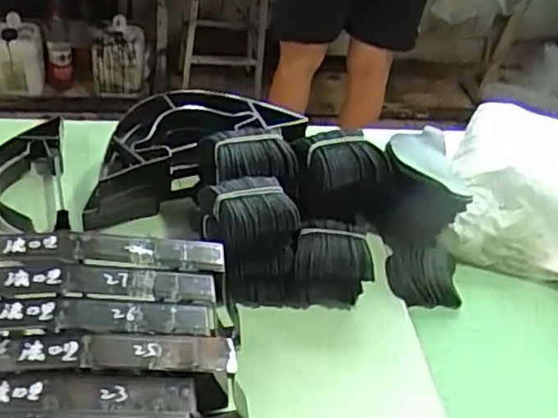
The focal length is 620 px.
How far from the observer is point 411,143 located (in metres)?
0.784

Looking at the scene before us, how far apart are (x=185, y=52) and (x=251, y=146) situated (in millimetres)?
1665

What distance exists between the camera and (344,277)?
66.8cm

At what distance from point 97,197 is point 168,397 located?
0.988 feet

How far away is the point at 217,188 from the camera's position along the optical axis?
0.622m

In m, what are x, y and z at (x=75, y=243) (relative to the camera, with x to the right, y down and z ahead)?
(-0.172, 0.029, 0.504)

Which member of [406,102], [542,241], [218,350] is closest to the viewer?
[218,350]

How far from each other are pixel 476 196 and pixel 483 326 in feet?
0.571

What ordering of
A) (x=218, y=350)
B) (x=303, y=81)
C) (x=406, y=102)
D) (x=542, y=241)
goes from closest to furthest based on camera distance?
(x=218, y=350) < (x=542, y=241) < (x=303, y=81) < (x=406, y=102)

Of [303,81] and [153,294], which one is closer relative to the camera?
[153,294]

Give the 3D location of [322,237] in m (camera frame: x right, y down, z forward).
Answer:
(0.044, 0.031, 0.667)

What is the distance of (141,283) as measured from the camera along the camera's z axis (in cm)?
49.6

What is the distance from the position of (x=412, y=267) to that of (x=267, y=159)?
0.211 metres

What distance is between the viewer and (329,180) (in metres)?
0.690

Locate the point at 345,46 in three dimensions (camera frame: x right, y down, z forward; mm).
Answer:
(198, -506, 2022)

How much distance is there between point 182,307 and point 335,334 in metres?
0.224

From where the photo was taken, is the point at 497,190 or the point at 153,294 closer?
the point at 153,294

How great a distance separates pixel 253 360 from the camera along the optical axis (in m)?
0.618

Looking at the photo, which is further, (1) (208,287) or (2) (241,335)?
(2) (241,335)

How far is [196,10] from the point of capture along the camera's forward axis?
6.579 ft

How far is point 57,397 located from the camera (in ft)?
1.378

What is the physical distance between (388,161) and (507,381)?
10.06 inches

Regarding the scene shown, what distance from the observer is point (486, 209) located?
30.96 inches
